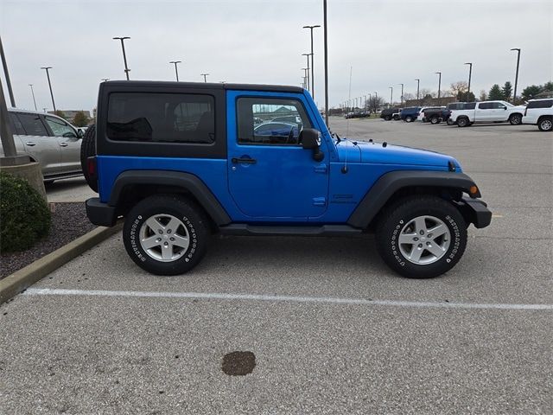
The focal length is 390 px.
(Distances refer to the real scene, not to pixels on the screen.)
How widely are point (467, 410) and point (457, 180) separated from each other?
2.20m

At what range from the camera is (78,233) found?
16.5ft

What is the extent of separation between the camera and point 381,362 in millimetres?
2617

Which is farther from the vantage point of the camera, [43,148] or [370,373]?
[43,148]

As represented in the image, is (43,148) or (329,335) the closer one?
(329,335)

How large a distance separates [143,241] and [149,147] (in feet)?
3.11

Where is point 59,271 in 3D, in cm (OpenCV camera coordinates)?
(-228, 67, 411)

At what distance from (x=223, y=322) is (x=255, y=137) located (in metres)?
1.76

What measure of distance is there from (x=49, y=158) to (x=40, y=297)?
620 cm

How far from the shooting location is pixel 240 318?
3180mm

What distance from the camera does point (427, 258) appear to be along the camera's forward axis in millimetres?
3912

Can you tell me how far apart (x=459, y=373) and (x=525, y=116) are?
26401mm

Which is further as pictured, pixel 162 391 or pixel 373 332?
pixel 373 332

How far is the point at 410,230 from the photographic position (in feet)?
12.8

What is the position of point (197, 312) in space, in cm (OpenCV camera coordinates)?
(-66, 88, 327)

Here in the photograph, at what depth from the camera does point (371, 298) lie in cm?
350

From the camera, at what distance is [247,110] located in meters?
3.83

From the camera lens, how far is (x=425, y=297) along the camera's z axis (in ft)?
11.5

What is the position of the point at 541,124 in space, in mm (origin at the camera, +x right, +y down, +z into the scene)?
(15743, -4957, 23297)

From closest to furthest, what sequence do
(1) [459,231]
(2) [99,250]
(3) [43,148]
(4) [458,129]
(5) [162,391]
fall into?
(5) [162,391]
(1) [459,231]
(2) [99,250]
(3) [43,148]
(4) [458,129]

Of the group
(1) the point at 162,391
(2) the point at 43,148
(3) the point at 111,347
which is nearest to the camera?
(1) the point at 162,391

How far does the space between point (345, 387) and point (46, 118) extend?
9131 millimetres

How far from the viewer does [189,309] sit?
3.33m
